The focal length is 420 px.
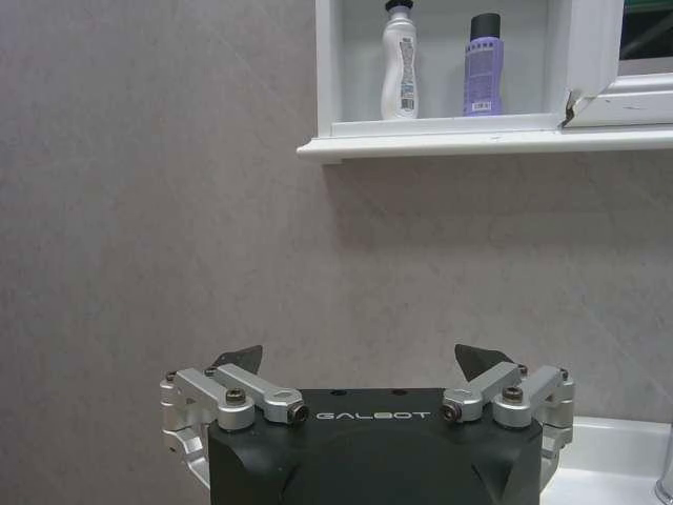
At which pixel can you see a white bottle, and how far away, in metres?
(399, 59), 0.489 metres

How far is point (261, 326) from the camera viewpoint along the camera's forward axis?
65.4 centimetres

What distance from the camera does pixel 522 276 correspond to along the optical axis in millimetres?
565

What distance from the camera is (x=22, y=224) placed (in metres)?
0.70

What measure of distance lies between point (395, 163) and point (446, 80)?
0.13 meters

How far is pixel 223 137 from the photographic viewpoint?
62.0cm

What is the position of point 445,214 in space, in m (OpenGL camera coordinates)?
(0.147, 0.061, -0.572)

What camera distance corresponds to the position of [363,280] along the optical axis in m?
0.61

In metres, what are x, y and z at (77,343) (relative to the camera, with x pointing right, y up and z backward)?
(-0.464, -0.152, -0.720)

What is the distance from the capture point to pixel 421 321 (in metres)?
0.60

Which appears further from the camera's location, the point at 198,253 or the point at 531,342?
the point at 198,253

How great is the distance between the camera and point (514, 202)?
1.810 ft

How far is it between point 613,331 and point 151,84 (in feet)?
2.49

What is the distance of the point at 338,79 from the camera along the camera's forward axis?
1.725 ft

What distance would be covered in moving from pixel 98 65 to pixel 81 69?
1.22 inches

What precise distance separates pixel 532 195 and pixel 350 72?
0.30m

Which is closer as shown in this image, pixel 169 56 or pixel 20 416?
pixel 169 56

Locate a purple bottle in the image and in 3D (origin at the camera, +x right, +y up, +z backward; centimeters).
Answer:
[484,63], at (16.6, 22.4, -47.1)

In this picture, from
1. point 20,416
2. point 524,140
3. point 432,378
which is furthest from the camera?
point 20,416
